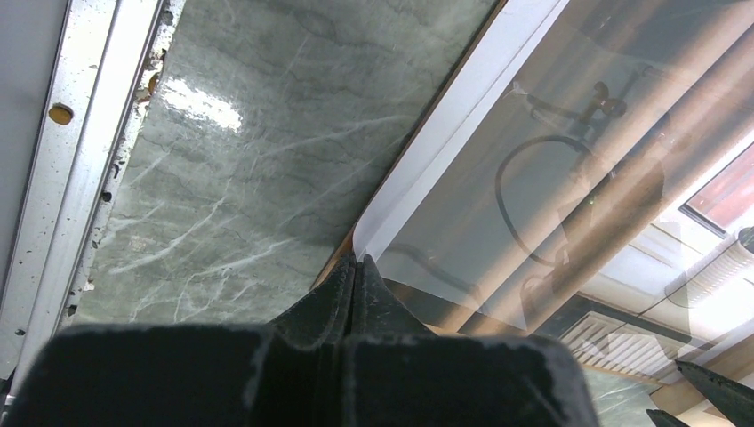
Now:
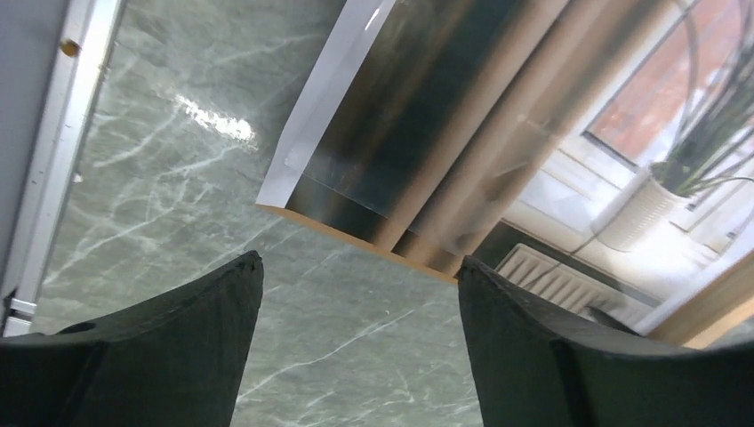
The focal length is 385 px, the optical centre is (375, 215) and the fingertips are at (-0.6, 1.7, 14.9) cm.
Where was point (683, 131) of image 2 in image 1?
out of view
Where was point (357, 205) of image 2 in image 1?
[427, 294]
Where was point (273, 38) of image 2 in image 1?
[343, 123]
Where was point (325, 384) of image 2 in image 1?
out of view
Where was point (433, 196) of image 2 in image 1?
[509, 278]
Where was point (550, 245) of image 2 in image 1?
[620, 309]
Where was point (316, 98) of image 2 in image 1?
[406, 183]
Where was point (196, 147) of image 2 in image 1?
[238, 244]
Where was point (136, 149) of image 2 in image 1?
[163, 251]
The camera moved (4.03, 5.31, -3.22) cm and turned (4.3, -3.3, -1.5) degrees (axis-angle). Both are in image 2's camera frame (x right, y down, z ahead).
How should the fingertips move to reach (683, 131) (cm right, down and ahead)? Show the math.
Same point in image 1: out of view, so can't triangulate
Depth: about 19.8 cm
Right of the camera: about 16.1 cm
Down from the camera: about -4.4 cm
Offset = (right, down, depth) - fingertips = (16.1, -4.4, 19.8) - (-0.6, 1.7, 14.9) = (16.7, -6.1, 4.9) cm
Would the fingertips close on that exact spot? no
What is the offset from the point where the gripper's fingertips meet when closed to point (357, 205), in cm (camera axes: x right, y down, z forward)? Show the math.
Same point in image 1: (427, 294)
Lens distortion: small
Without the rotation = (427, 294) rotated by (-4.3, 3.3, 1.5) degrees = (448, 327)
Shift in y = 327 - 205 = 122 px
Pixels from centre = 327 - 215 = 112 px
Depth = (focal length * move down - pixels from centre * move ahead) / shift = (385 * 5.31 - 112 * (-3.22)) / 122 = (2044.35 - (-360.64)) / 122 = 2404.99 / 122 = 19.7 cm
Right of the camera = (x - centre x) * depth / focal length = (357 - 375) * 19.7 / 385 = -0.9 cm
Down from the camera = (y - centre y) * depth / focal length = (205 - 215) * 19.7 / 385 = -0.5 cm
Offset = (right, down, depth) - fingertips = (-0.9, -0.5, 19.7) - (-0.6, 1.7, 14.9) = (-0.3, -2.2, 4.8) cm
Would the fingertips close on that exact spot? no
